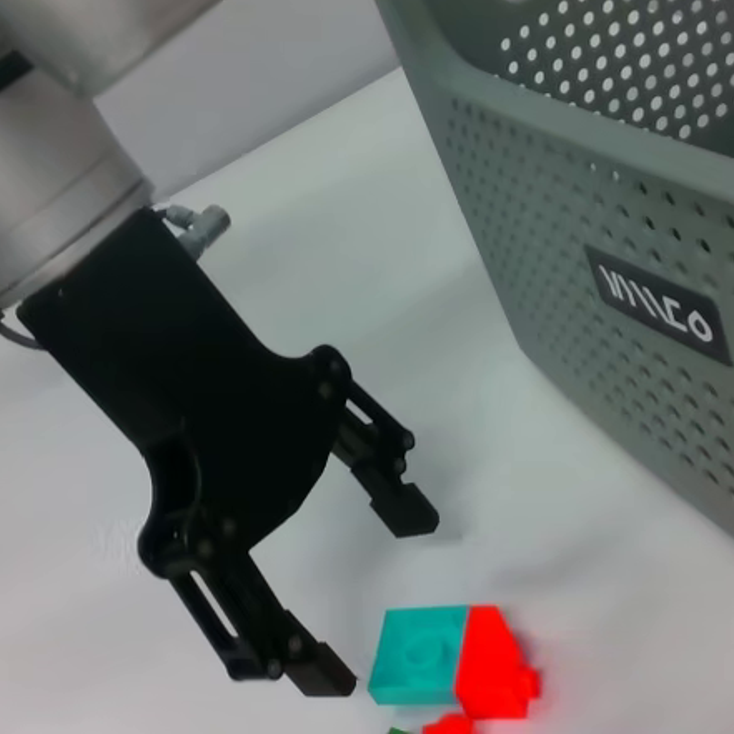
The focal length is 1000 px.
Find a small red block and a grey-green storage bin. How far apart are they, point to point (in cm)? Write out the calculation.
Small red block: pixel (498, 684), depth: about 30.0 cm
Grey-green storage bin: pixel (691, 288), depth: about 24.7 cm
Difference across the image: about 12.2 cm
Depth difference = 30.0 - 24.7 = 5.3 cm
Distance = sqrt(difference across the image^2 + depth difference^2) = sqrt(12.2^2 + 5.3^2) = 13.3 cm
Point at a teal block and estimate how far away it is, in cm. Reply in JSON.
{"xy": [420, 641], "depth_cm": 32.8}
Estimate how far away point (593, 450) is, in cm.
37.7
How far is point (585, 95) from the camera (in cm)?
43.1
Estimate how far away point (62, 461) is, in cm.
52.1
